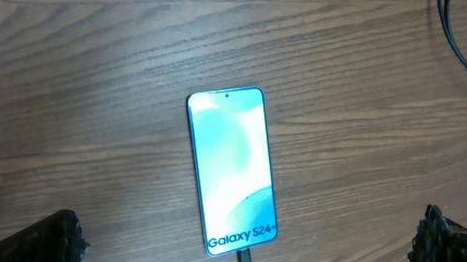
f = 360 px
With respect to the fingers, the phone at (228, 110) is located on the left.
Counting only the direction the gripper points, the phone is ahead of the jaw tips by 0.231m.
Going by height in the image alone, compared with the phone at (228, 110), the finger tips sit lower.
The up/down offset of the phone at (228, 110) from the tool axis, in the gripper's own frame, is 0.080m down.
